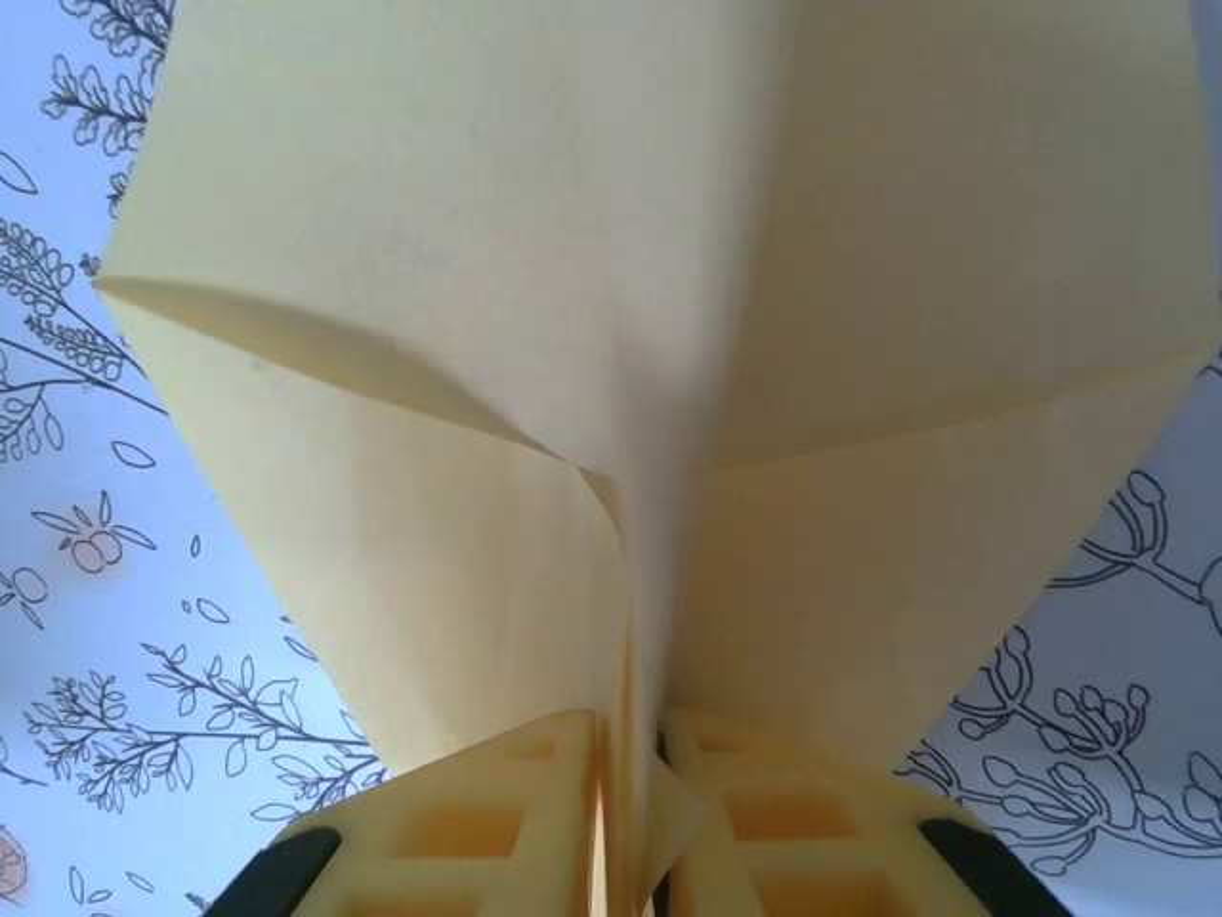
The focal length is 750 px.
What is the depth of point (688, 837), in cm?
6.1
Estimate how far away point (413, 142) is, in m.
0.078
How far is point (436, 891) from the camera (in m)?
0.057
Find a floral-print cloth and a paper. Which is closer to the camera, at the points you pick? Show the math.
Floral-print cloth: at (176, 725), depth ≈ 11.0 cm
Paper: at (808, 249), depth ≈ 7.5 cm
Comparison: 7.5 < 11.0
Closer: paper
